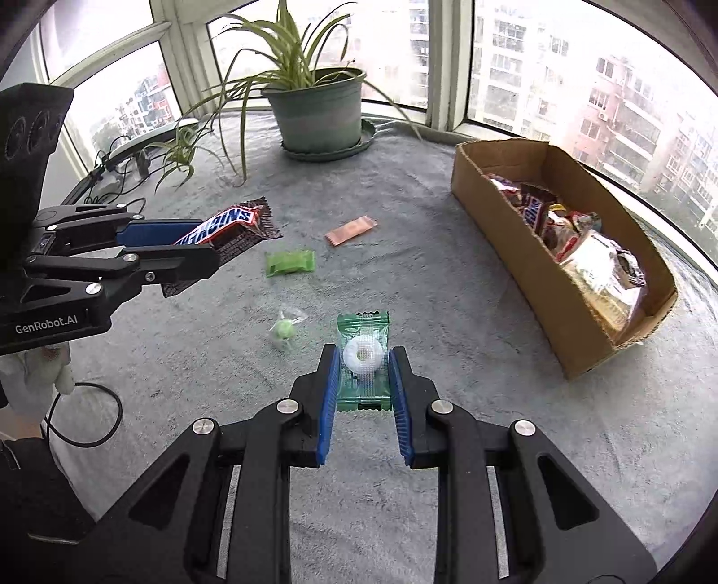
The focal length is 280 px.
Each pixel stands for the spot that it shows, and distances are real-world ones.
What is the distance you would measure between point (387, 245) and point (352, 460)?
7.45 inches

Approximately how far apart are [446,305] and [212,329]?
205 millimetres

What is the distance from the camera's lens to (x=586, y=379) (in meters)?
0.164

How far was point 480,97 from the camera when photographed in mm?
345

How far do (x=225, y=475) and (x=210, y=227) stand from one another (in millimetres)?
123

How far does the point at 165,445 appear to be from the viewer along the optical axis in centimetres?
15.7

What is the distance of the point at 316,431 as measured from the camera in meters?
0.070

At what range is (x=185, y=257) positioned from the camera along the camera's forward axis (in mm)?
119

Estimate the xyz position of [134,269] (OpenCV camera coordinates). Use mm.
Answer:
(-103, -6, 95)

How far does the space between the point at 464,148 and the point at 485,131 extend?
0.588 feet

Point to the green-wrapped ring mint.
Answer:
(362, 360)

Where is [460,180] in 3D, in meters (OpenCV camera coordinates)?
(0.108, -0.112, 0.271)

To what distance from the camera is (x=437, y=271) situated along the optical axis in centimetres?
24.1

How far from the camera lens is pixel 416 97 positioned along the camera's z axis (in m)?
0.408

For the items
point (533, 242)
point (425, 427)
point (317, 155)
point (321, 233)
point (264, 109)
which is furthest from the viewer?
point (264, 109)

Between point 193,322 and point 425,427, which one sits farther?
point 193,322

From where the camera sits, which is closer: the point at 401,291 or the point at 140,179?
the point at 401,291

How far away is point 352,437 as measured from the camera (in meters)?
0.166
